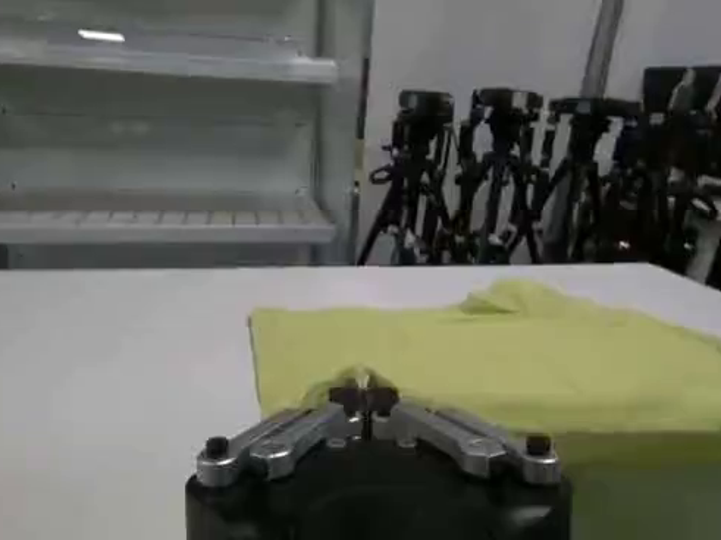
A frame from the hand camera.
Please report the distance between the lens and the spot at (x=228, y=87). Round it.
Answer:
Approx. 1.4 m.
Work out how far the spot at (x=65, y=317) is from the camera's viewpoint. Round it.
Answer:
Approx. 0.5 m.
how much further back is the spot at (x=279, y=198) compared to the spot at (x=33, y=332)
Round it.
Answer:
Approx. 0.9 m.
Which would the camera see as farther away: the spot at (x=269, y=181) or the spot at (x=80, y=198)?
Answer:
The spot at (x=269, y=181).
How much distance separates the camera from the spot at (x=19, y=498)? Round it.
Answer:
Approx. 0.3 m.
